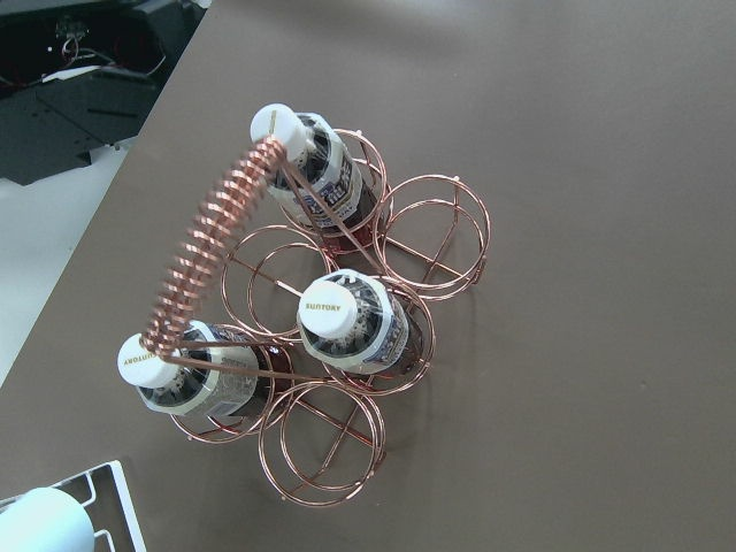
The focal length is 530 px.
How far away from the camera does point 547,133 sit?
0.514m

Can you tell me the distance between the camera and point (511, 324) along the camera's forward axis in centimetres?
48.6

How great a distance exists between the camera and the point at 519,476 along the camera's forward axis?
46.1cm

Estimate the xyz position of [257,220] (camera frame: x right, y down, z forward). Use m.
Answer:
(-0.112, -0.059, 0.539)

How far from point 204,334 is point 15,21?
0.430 metres

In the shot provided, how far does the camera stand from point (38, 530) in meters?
0.394

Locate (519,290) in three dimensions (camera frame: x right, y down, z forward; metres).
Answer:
(0.138, 0.010, 0.491)

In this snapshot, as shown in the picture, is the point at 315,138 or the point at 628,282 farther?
the point at 628,282

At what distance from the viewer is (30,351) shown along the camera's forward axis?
1.796 feet

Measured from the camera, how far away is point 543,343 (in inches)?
18.86

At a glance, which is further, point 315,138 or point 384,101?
point 384,101

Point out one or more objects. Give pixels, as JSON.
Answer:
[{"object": "copper wire basket", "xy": [334, 483]}]

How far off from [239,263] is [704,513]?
0.464m

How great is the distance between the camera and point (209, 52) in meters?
0.581

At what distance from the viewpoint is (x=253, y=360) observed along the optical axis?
395 mm

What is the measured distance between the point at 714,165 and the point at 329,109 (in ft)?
1.210

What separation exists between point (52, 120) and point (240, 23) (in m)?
0.233

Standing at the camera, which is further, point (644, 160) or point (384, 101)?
point (384, 101)
